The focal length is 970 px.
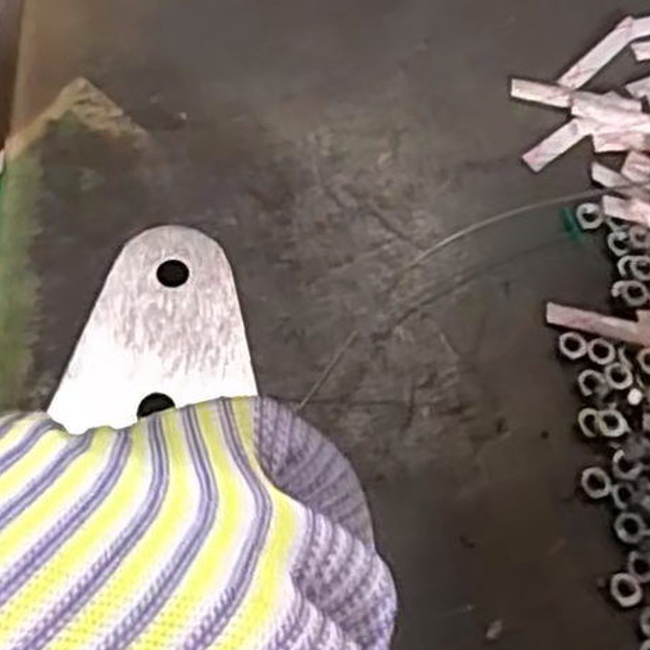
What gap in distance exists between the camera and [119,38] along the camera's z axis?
10.66 inches

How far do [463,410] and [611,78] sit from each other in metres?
0.108

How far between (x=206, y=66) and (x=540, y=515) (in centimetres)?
14.7

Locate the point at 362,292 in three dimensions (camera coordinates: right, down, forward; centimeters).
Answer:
(0.9, -0.9, 25.3)

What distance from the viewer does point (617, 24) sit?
0.920ft

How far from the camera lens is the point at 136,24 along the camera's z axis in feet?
0.892

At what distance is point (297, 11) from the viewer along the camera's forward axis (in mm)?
279

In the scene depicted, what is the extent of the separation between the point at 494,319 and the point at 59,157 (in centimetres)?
12.4

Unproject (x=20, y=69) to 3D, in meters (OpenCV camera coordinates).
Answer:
(-0.087, -0.073, 0.263)

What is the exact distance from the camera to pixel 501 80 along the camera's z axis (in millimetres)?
275

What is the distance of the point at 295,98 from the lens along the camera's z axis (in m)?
0.269

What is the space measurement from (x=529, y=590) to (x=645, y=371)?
60mm

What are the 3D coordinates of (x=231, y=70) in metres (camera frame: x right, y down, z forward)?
(-0.027, -0.073, 0.269)

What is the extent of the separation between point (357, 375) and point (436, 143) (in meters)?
0.070

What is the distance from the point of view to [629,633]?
22.8cm

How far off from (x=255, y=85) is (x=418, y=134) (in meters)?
0.048

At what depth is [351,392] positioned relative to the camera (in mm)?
244

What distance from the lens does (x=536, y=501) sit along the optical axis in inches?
9.39
